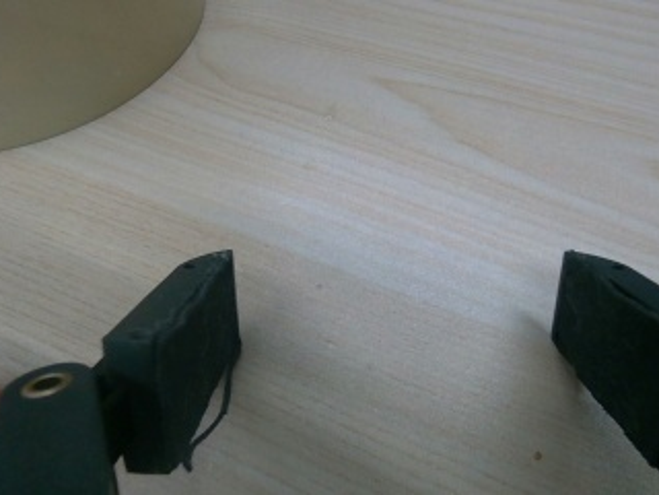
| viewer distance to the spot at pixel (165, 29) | 149 millimeters |
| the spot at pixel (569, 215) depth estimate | 118 millimeters |
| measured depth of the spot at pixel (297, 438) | 94 millimeters |
